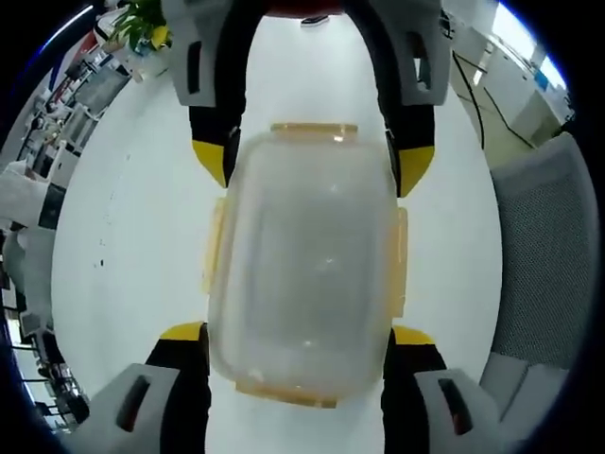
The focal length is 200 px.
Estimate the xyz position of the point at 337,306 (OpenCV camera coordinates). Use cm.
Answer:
(2.4, 4.8, 12.3)

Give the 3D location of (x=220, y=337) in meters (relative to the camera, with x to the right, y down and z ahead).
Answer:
(-0.058, 0.076, 0.125)

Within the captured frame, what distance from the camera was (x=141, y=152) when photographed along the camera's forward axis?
25.7 centimetres

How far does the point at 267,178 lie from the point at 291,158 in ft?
0.081

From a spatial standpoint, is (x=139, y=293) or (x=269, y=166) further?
(x=139, y=293)

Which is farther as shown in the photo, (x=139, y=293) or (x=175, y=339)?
(x=139, y=293)

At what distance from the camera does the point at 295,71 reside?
24.6 cm

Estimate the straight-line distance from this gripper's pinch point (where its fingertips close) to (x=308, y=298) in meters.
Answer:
0.012

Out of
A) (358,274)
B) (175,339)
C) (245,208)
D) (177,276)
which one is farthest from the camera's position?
(177,276)

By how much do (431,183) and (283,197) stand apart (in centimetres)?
16.1

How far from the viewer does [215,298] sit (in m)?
0.136

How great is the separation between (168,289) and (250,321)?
0.434 ft

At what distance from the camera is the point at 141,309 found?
0.189m

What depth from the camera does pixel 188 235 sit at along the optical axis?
20.0cm

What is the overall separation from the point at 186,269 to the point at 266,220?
11.9 cm

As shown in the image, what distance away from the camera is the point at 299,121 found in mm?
215

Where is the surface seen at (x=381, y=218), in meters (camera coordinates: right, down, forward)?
(0.057, -0.011, 0.132)

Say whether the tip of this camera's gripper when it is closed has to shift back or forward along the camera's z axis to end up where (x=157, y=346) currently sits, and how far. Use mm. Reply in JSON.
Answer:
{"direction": "back", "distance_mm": 62}

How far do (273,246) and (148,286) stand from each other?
0.189 metres

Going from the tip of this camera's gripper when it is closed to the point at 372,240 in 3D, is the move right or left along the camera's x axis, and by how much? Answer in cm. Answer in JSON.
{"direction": "right", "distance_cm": 5.3}

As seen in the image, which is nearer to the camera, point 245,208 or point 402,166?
point 402,166

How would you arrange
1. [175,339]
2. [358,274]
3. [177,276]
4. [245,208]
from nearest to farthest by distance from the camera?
[175,339]
[358,274]
[245,208]
[177,276]

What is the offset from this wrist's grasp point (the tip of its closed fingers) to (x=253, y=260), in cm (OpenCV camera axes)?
(-3.0, -3.2, 1.4)

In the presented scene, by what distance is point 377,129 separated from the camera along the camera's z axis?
0.659 feet

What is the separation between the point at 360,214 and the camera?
136 millimetres

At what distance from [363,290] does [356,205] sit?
0.193ft

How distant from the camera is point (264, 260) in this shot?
0.138 metres
